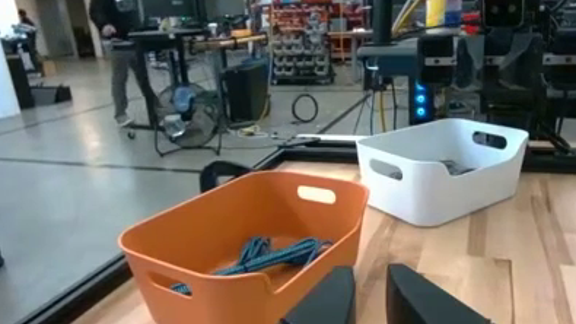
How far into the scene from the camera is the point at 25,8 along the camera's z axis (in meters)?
4.537

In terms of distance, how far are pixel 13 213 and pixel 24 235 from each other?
282 millimetres

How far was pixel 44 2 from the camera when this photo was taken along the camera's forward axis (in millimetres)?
4534

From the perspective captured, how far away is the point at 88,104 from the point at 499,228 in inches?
161.61

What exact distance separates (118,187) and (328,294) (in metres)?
2.569

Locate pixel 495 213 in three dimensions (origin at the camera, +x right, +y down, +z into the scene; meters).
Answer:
(0.224, 0.056, 0.492)

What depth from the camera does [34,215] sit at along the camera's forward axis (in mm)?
2311

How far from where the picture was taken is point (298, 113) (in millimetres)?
3381

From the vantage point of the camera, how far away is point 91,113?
3.878 metres

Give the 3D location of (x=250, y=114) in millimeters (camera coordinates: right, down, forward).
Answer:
(-254, -321, 3339)

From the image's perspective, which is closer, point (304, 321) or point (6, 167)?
point (304, 321)

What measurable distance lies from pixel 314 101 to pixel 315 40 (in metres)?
0.721

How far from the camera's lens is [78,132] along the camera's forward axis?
3486 millimetres

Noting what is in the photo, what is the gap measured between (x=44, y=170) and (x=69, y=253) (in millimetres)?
1096

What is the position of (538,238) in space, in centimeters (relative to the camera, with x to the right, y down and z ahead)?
(24.5, 7.5, 43.8)

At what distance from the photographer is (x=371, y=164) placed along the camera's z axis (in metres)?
0.555

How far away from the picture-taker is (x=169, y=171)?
8.540 feet

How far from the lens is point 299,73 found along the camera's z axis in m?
4.035

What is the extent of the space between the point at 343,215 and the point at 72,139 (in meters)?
3.270
